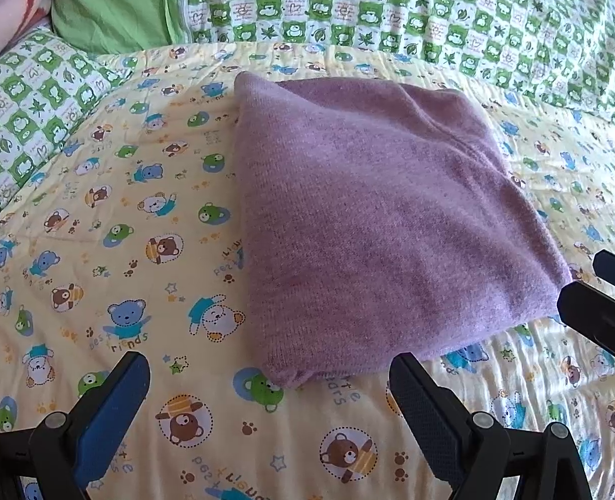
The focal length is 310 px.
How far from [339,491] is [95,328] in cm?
18.9

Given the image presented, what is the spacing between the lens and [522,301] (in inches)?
6.66

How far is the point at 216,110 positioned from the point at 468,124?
0.290 m

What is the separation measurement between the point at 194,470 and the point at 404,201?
19.7cm

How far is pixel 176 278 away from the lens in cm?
21.1

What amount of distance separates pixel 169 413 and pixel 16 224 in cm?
28.3

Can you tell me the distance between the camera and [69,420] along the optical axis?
0.054 m

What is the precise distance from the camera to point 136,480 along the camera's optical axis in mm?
115

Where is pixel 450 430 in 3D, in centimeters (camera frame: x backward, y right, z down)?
(-6.7, 4.0, 4.7)

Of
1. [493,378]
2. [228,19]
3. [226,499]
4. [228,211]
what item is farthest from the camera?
[228,19]

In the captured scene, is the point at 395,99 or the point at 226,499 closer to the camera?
the point at 226,499

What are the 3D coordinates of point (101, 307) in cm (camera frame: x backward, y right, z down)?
(-18.6, -14.8, 4.1)

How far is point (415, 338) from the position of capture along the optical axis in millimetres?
157

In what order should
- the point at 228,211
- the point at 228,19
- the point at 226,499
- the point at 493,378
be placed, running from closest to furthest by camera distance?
the point at 226,499
the point at 493,378
the point at 228,211
the point at 228,19

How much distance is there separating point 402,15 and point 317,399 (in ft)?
1.735

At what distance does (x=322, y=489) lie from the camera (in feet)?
0.419

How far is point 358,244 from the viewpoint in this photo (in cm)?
17.2

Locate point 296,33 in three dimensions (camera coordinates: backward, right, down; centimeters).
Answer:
(-40.6, -0.6, -34.4)

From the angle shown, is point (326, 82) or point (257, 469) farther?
point (326, 82)

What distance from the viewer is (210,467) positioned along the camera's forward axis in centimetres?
12.9

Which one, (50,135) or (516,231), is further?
(50,135)

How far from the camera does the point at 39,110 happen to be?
0.891ft

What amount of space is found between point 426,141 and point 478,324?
0.145m
